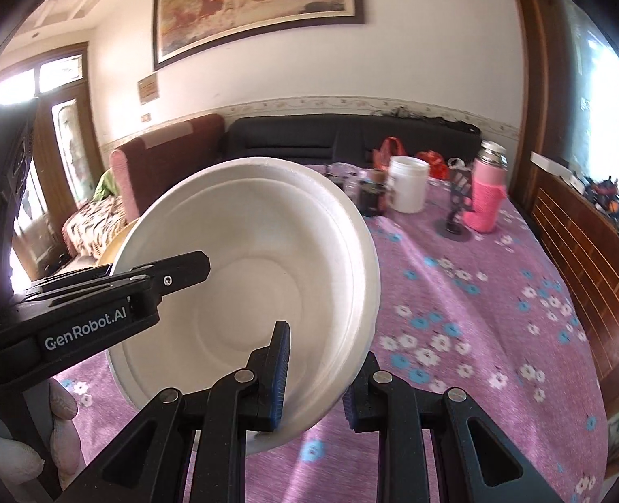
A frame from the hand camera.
Q: Compare the depth of the pink-sleeved flask seen at (487, 190) and the small black stand seen at (454, 223). Which is farther? Reply in plain English.
A: Of the pink-sleeved flask seen at (487, 190) and the small black stand seen at (454, 223), the more distant from the viewpoint is the small black stand.
Q: Compare the depth of the spot at (286, 158) and the white tub seen at (408, 182). Which is farther? Reply in plain English.
A: Of the spot at (286, 158) and the white tub seen at (408, 182), the more distant from the viewpoint is the spot at (286, 158).
Q: Compare the depth of the spot at (137, 255) and the spot at (445, 83). Which is farther? Reply in plain English.
A: Of the spot at (137, 255) and the spot at (445, 83), the more distant from the viewpoint is the spot at (445, 83).
Q: Compare the depth of the spot at (270, 213) and the spot at (229, 118). Which is farther? Reply in plain English.
A: Of the spot at (270, 213) and the spot at (229, 118), the more distant from the viewpoint is the spot at (229, 118).
Q: Compare the depth of the spot at (163, 150) and the spot at (344, 90). Which is farther? Reply in plain English.
A: Of the spot at (163, 150) and the spot at (344, 90), the more distant from the viewpoint is the spot at (344, 90).
Q: Not the pixel distance, the real one: how far is the pink-sleeved flask seen at (487, 190) from the spot at (286, 158)? Answer in m. Reply in plain English.
A: The straight-line distance between the pink-sleeved flask seen at (487, 190) and the spot at (286, 158) is 1.377 metres.
Q: How distant is the white tub seen at (408, 182) from the spot at (229, 118)? Answer in m. Reply in plain English.
A: The spot at (229, 118) and the white tub seen at (408, 182) are 1.844 metres apart.
